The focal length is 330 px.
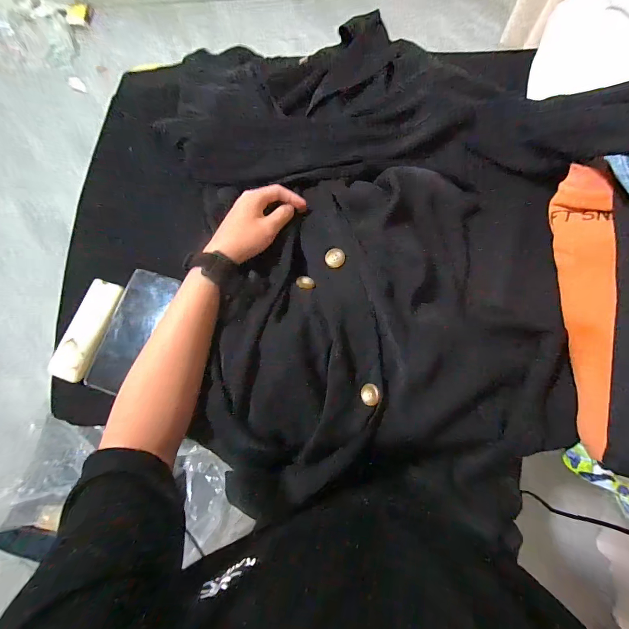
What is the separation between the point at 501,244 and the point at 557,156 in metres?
0.125

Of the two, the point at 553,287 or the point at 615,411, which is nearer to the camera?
the point at 615,411

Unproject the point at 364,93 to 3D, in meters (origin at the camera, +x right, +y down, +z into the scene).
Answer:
(0.078, -0.341, 0.502)

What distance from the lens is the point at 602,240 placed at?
1.186ft

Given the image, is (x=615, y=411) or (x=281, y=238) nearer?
(x=615, y=411)

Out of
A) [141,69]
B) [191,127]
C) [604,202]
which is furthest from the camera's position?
[141,69]

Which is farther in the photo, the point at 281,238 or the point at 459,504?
the point at 281,238

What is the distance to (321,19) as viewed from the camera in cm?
158.6

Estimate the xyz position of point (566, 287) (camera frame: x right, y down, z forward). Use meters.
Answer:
(0.302, -0.033, 0.390)

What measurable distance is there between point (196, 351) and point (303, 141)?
34.5 centimetres

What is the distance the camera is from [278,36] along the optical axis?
1.537 m

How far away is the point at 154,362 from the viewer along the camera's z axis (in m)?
0.368

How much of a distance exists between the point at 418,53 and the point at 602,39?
230mm

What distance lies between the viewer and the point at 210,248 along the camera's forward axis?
0.392 metres

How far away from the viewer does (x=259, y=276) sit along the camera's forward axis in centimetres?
41.7

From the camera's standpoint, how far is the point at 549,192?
0.423 meters

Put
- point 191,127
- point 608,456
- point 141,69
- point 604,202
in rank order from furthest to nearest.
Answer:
point 141,69 → point 191,127 → point 604,202 → point 608,456

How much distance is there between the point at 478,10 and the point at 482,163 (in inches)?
69.79

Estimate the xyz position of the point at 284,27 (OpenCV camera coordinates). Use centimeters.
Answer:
(-14.2, -135.3, 153.4)

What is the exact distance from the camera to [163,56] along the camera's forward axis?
5.135 ft

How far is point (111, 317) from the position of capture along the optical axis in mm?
436

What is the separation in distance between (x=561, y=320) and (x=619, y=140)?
0.693 feet

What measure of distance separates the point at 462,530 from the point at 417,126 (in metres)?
0.522
